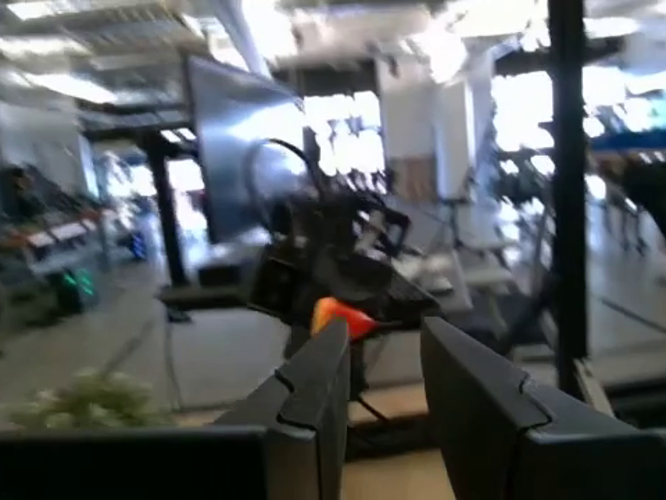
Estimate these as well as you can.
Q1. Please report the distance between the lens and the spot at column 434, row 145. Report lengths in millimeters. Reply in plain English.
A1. The distance from the camera to the spot at column 434, row 145 is 4512 mm.

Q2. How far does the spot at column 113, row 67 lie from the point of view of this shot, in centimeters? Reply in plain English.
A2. The spot at column 113, row 67 sits 447.8 cm from the camera.

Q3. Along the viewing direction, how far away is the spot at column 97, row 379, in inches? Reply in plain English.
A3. The distance from the camera to the spot at column 97, row 379 is 20.2 in.

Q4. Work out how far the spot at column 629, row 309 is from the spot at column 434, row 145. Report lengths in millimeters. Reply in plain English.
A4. The vector from the spot at column 629, row 309 to the spot at column 434, row 145 has a length of 2322 mm.

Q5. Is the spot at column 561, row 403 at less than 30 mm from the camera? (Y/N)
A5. N

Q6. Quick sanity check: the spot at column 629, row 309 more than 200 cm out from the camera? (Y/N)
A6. Y

